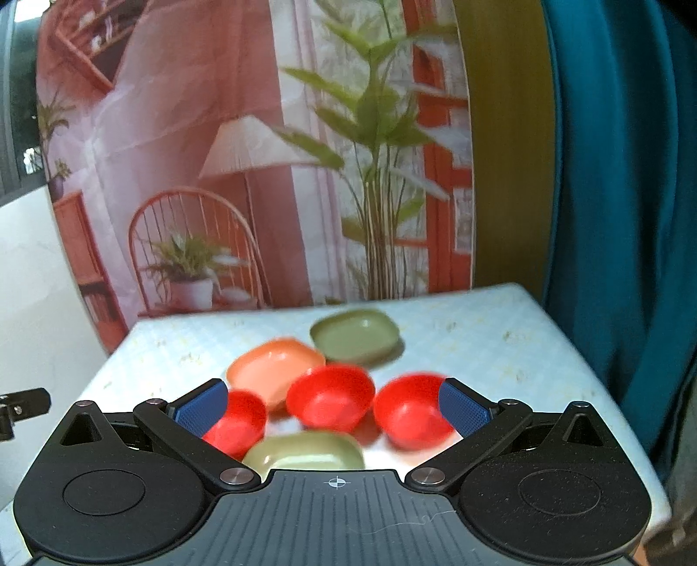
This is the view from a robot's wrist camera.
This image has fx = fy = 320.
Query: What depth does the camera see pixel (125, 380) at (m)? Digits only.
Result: 0.570
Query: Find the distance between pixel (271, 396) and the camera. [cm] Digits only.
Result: 49.6
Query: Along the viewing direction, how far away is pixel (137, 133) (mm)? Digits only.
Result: 643
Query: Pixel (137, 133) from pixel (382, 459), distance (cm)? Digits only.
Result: 89.5
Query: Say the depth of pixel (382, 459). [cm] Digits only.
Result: 37.0
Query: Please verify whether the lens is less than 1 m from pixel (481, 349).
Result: yes
